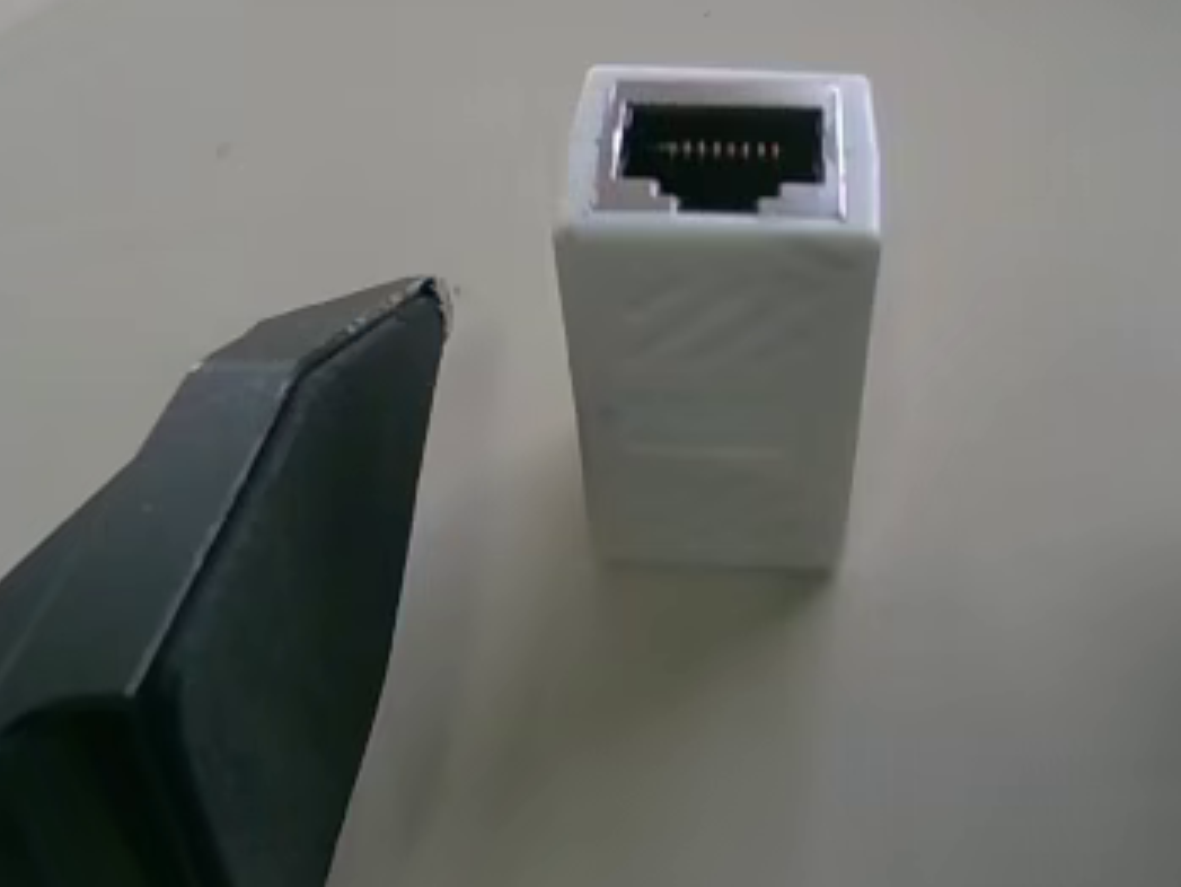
How long would the white coupler be if I held it up to a ruler?
about 1.5 inches
How about the white coupler, does it exceed 0.35 inches across? (Y/N)
Y
What is the depth value of the white coupler?
about 3.5 inches
